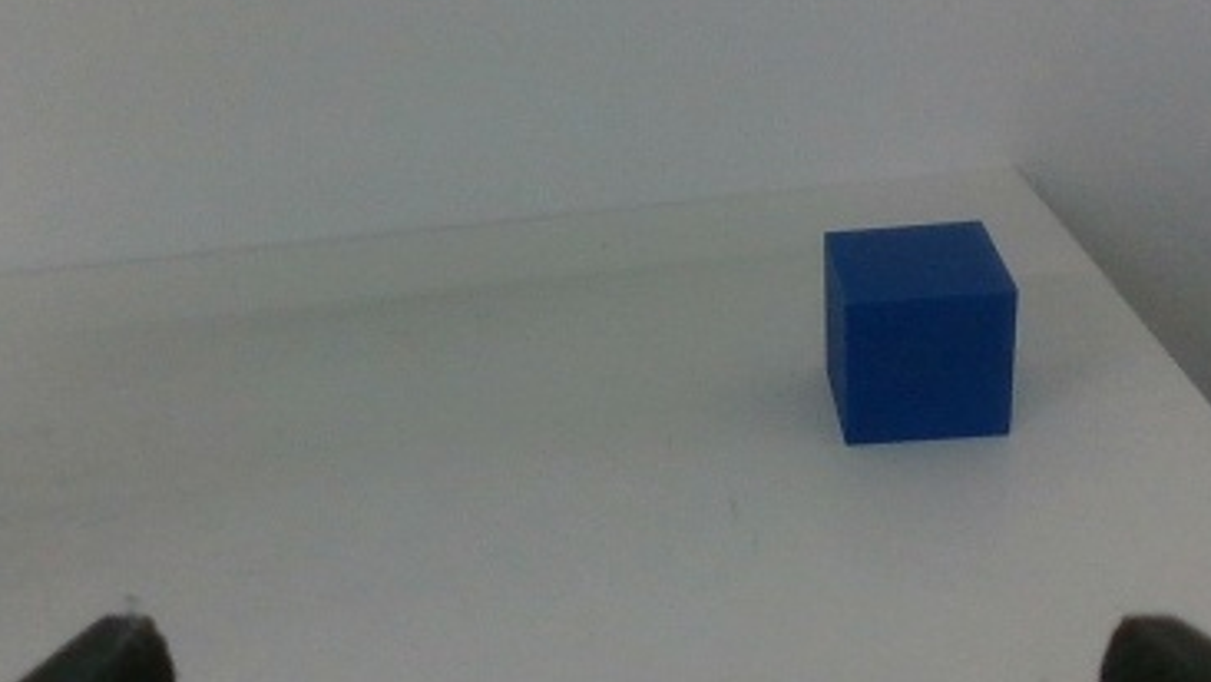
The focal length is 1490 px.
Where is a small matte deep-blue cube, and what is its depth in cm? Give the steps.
Location: (918, 279)
Edges: (918, 227), (927, 439)
Apparent size = sqrt((927 - 918)**2 + (439 - 227)**2) = 212 px
True size ~ 6.7 cm
Distance = focal length * true size / apparent size = 1490 * 6.7 / 212 = 47.1 cm
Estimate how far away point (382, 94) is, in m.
0.619
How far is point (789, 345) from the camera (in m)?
0.531
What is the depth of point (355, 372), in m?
0.545
